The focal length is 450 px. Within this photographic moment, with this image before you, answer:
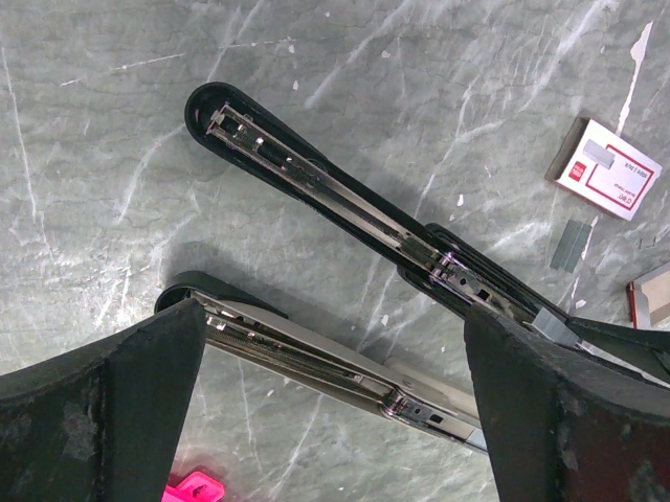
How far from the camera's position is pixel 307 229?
23.9 centimetres

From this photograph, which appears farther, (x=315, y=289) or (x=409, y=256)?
(x=315, y=289)

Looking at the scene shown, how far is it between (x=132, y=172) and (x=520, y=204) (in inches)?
8.33

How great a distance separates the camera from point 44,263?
213 mm

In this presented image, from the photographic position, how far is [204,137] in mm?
199

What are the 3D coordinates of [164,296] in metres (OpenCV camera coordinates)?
(-0.080, 0.021, 0.215)

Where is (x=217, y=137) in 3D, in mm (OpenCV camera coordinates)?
(-51, -49, 198)

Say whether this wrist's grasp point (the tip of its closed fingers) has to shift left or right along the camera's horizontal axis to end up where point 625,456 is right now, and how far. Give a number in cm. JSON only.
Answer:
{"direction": "right", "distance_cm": 4.0}

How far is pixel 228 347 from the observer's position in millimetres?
220

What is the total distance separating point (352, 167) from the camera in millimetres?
233

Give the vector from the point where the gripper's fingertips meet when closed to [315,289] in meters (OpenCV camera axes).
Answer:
(-0.010, 0.003, 0.103)

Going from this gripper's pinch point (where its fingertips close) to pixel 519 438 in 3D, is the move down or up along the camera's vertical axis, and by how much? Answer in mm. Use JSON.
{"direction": "down", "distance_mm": 23}

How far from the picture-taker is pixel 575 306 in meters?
0.306

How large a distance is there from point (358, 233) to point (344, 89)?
7.0 cm

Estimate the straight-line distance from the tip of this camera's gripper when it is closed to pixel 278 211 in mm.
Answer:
95

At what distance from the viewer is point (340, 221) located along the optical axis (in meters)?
0.222

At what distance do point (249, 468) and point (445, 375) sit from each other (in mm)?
138

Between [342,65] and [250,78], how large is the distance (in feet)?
0.144

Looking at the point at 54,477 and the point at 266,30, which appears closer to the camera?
the point at 54,477

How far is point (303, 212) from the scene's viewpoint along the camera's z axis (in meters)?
0.235

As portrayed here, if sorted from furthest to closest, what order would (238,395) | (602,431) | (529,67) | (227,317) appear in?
(238,395) → (529,67) → (227,317) → (602,431)

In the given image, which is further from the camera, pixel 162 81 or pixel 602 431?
pixel 162 81

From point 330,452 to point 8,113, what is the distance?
0.253 meters

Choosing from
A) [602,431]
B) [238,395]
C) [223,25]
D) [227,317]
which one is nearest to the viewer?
[602,431]

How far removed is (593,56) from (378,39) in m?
0.127

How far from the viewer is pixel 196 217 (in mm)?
223

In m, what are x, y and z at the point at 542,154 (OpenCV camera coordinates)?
(0.121, -0.056, 0.258)
